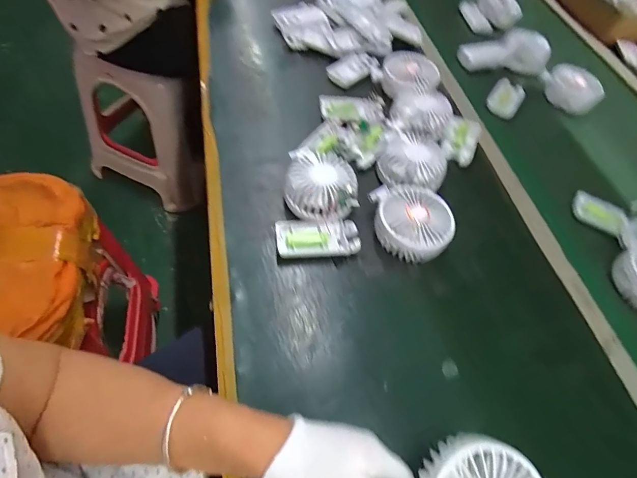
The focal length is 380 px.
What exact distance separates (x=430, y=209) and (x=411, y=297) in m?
0.105

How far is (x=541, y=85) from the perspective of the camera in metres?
0.701

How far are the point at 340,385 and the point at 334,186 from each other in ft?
0.719

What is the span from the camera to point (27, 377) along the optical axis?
301 millimetres

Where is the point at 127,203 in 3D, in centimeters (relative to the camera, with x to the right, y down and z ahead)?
(-65.6, -12.1, 129.5)

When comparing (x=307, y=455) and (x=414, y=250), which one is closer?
(x=307, y=455)

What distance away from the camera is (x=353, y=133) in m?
0.545

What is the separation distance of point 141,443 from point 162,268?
993 mm

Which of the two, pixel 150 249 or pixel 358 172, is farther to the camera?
pixel 150 249

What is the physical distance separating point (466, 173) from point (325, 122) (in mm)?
213

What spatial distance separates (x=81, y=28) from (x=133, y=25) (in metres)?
0.110

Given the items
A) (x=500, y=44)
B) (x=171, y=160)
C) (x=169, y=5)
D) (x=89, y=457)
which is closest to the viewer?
(x=89, y=457)

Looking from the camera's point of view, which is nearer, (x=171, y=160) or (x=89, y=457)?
(x=89, y=457)

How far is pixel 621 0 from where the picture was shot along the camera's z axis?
82.1cm

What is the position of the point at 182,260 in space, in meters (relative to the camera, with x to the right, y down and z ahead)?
(-0.441, 0.069, 1.227)

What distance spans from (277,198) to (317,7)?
43.3cm

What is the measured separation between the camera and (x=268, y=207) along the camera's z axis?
18.57 inches

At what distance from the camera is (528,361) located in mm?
401

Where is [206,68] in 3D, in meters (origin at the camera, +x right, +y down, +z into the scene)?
(-0.177, -0.270, 0.598)

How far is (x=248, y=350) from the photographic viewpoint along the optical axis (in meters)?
0.377

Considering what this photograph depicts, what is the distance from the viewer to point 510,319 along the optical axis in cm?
41.2

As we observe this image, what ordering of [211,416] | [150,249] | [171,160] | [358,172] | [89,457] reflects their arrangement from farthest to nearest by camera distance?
[150,249] > [171,160] > [358,172] > [89,457] > [211,416]

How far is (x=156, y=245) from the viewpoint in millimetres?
1277
